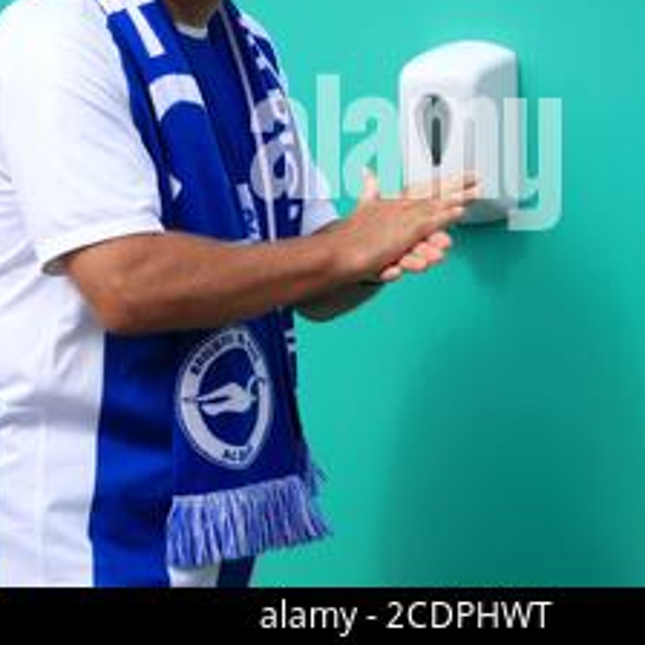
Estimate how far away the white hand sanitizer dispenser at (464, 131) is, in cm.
888.3
